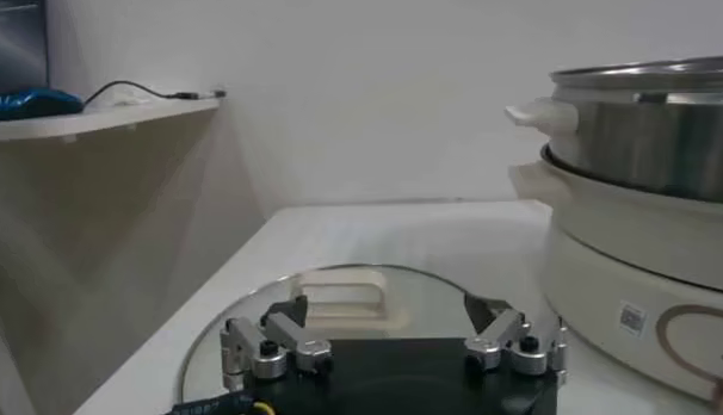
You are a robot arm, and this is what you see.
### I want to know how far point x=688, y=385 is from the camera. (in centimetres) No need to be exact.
26 centimetres

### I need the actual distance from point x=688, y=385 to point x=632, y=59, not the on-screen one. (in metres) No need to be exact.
0.51 metres

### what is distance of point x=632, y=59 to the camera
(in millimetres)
580 millimetres

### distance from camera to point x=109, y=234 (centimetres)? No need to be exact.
85 centimetres

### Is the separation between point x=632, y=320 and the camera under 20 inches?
yes

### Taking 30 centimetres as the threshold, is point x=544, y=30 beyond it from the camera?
yes

